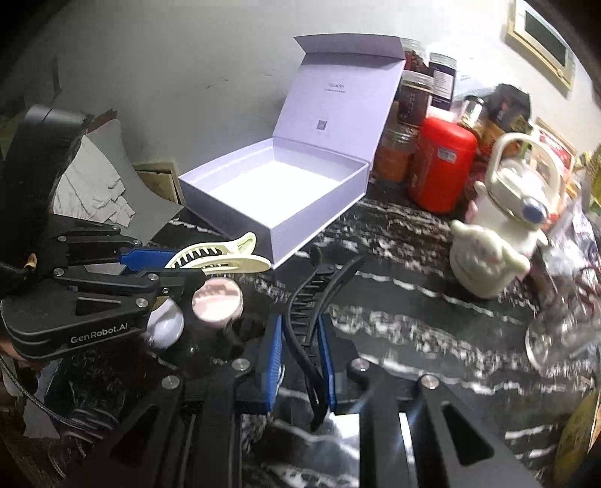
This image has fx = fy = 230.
Going straight from the surface at (x=376, y=263) to the surface at (x=181, y=207) covers thirty-five inches.
The distance between the camera and the surface at (x=479, y=373) comes out to six inches.
The distance from the camera to the surface at (x=450, y=314) is nine inches.
In this image, the depth of the surface at (x=388, y=203) is roughly fourteen inches.
Going straight from the surface at (x=388, y=203) to the surface at (x=373, y=228) covers three inches.
Comparing the surface at (x=181, y=207) and the surface at (x=459, y=391), the smaller distance from the camera belongs to the surface at (x=459, y=391).
The range offset of the surface at (x=373, y=228) beyond the surface at (x=376, y=263) is two inches.
Straight-line distance, the surface at (x=450, y=314) to the surface at (x=479, y=373): three inches.
